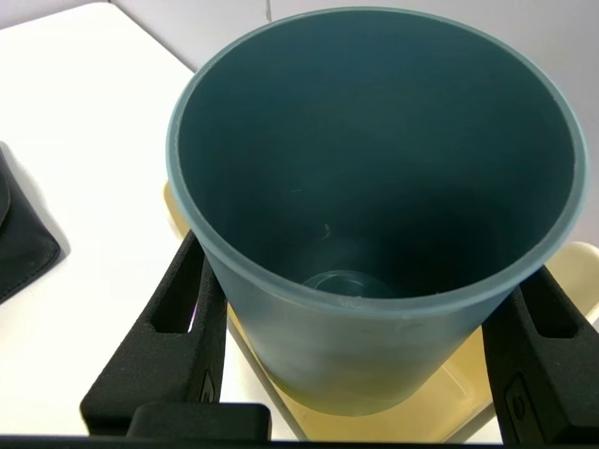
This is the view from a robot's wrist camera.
the point at 473,380 depth value:
21.6 centimeters.
camera-to-point at 38,63 distance:
44.5 centimeters.
distance camera to the point at 41,243:
27.2 centimeters.
the point at 548,101 vs the point at 116,179 closest:
The point at 548,101.
shallower of the point at 65,158 and the point at 516,128:
The point at 516,128.
